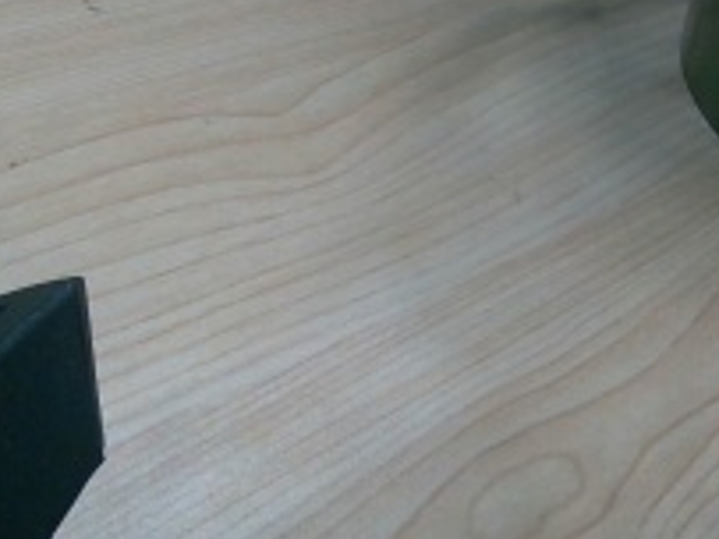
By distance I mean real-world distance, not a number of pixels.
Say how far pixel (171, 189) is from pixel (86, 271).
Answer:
3.0 cm
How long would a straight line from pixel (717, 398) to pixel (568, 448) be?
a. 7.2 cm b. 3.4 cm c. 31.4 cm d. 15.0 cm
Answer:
b
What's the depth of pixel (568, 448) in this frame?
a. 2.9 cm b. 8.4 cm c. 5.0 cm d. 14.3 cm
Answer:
d
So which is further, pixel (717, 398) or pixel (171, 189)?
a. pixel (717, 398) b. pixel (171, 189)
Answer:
b
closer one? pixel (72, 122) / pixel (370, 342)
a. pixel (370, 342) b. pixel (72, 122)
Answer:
a
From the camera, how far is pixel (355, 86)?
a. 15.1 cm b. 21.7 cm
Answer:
b
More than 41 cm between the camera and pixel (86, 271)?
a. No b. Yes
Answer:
a
